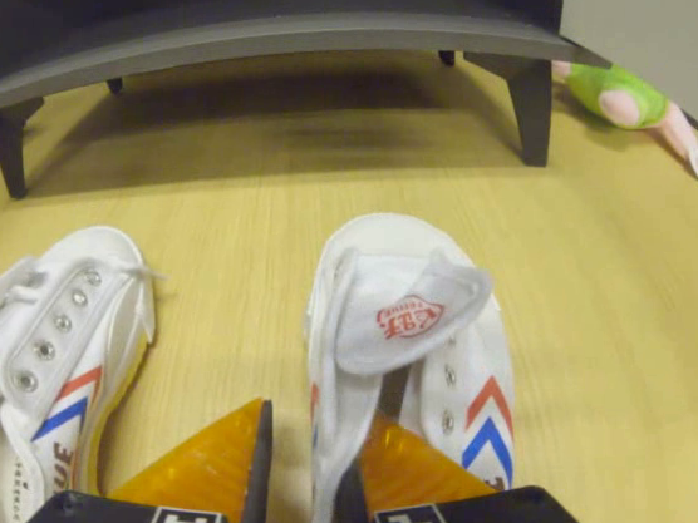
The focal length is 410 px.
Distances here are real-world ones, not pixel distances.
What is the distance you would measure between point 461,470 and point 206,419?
0.392 feet

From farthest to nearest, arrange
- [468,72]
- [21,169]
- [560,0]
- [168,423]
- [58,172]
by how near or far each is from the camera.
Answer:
[468,72] > [58,172] > [21,169] > [560,0] > [168,423]

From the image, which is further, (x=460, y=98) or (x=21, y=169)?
(x=460, y=98)

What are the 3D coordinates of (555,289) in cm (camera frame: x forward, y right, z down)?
(21.5, 12.3, 1.9)

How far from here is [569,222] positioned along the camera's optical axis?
253 millimetres

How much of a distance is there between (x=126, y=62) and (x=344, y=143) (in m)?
0.182

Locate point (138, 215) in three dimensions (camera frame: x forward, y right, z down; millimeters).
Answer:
(258, -149, -37)

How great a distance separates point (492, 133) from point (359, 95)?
139 millimetres

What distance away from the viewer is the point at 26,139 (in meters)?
0.356

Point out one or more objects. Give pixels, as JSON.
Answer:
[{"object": "wooden floor", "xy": [648, 314]}]

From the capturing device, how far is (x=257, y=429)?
121mm

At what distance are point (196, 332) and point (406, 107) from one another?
0.295 meters

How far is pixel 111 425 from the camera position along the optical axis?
0.513 ft

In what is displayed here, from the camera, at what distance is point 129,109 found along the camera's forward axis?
0.377 m

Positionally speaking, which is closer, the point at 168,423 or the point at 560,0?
the point at 168,423

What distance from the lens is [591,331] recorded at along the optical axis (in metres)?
0.195

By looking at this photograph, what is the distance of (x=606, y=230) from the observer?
247 mm

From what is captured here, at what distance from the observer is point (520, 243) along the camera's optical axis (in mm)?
239
